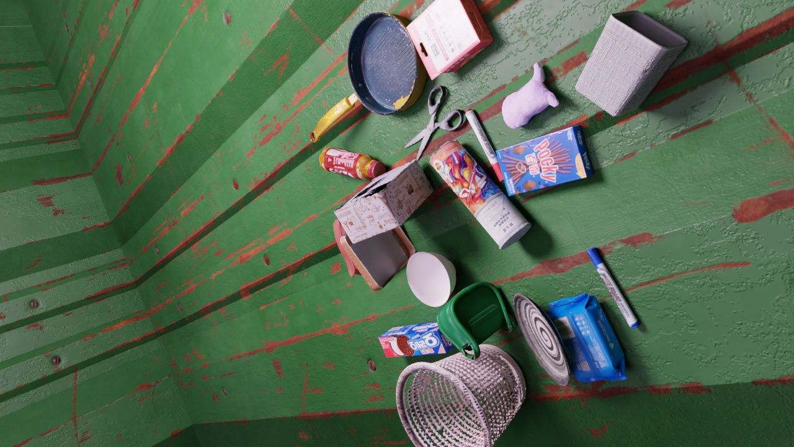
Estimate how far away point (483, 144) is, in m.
1.030
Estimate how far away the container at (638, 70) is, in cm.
79.4
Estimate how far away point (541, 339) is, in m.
1.005
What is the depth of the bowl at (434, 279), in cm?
118.1
